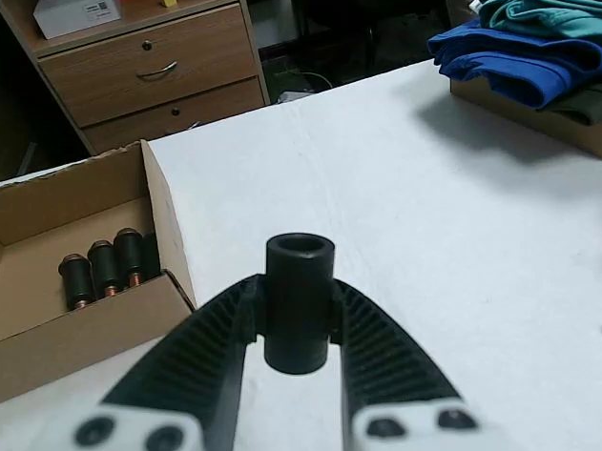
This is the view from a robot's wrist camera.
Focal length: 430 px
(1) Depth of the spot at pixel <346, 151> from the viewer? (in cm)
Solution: The spot at pixel <346, 151> sits about 36.0 centimetres away.
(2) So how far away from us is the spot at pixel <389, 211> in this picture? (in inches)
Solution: Somewhere near 12.1 inches.
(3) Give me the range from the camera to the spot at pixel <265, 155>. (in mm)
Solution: The spot at pixel <265, 155> sits about 375 millimetres away.
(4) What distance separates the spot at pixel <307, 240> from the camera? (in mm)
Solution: 143 millimetres.
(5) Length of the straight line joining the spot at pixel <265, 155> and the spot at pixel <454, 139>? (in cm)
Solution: I get 15.6 centimetres.
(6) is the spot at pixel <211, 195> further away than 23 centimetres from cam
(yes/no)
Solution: Yes.
